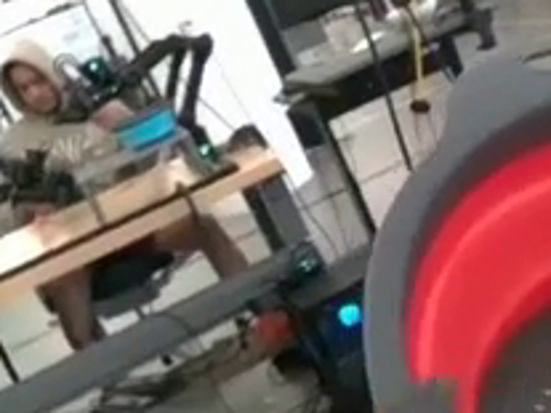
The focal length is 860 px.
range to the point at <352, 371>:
2.57 m
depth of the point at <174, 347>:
2.82 m
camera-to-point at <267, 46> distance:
3.17 m
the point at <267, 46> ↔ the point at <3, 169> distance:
0.96 m
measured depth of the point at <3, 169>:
3.16 m
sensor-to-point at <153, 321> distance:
2.79 m
